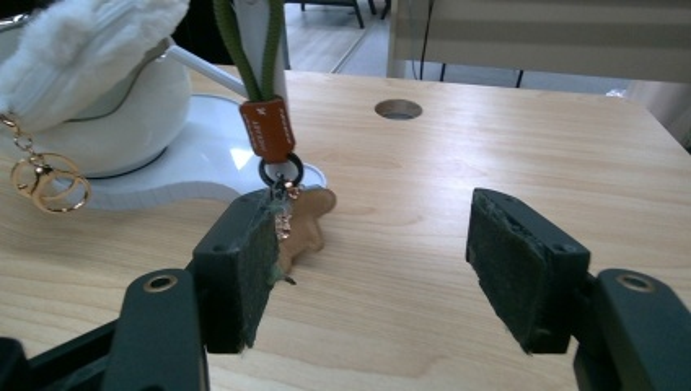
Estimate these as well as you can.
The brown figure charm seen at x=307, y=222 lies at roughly eight inches from the camera.
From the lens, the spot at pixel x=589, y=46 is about fifty-one inches away.
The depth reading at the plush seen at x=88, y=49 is seven inches.
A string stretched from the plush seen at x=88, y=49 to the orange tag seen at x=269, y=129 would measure four inches.
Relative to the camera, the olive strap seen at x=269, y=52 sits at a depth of seven inches.
